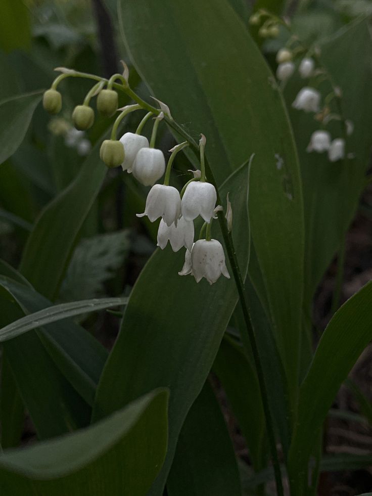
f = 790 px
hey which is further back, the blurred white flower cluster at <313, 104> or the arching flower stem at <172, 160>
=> The blurred white flower cluster
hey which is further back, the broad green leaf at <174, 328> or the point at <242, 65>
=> The point at <242, 65>
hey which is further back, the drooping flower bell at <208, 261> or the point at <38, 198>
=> The point at <38, 198>
